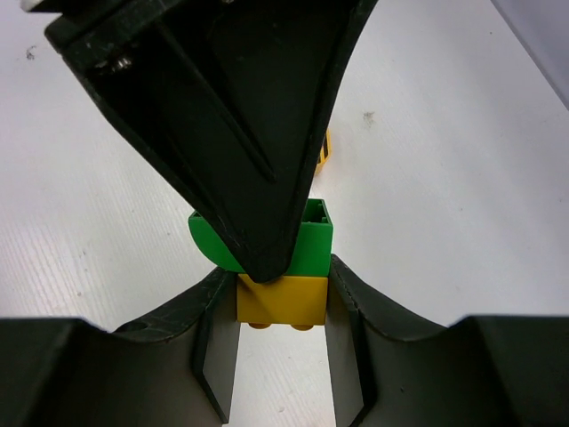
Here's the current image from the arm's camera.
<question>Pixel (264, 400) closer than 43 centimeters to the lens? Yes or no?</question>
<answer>Yes</answer>
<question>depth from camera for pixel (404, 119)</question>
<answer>I'd say 39.4 centimeters.</answer>
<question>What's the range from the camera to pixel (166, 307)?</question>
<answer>Around 8.8 centimeters.</answer>
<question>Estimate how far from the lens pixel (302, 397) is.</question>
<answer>Estimated at 29.9 centimeters.</answer>
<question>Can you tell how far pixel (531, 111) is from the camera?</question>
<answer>Pixel (531, 111) sits about 42.6 centimeters away.</answer>
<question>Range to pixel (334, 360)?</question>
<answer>It's roughly 10.8 centimeters from the lens.</answer>
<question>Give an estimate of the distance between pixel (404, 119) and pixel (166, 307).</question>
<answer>My estimate is 37.1 centimeters.</answer>
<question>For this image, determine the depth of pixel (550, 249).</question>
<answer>Roughly 37.6 centimeters from the viewpoint.</answer>
